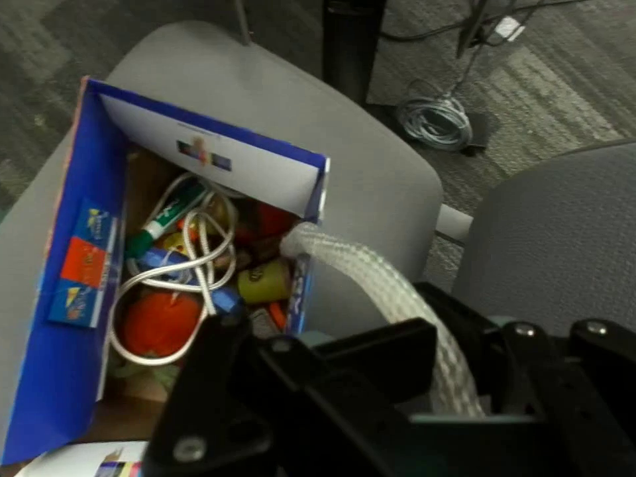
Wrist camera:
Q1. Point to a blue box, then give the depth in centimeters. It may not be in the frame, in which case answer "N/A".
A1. (59,278), 31.1 cm

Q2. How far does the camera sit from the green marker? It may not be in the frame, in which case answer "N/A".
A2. I'd say 47.2 cm.

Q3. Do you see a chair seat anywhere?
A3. yes

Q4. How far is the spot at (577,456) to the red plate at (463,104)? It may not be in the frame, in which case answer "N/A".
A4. N/A

